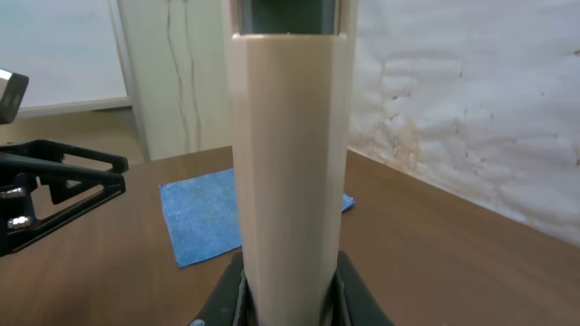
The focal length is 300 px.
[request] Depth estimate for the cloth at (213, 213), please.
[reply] around 543 mm
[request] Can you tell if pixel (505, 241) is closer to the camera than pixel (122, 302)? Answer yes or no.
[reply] no
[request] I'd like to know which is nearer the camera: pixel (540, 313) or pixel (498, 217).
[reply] pixel (540, 313)
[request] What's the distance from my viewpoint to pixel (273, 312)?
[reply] around 72 mm
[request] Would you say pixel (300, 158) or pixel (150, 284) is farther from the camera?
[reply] pixel (150, 284)
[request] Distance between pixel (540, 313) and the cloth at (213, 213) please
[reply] around 471 mm
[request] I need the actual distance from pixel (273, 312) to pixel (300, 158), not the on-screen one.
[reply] around 40 mm
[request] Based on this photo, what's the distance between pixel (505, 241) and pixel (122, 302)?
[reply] around 524 mm
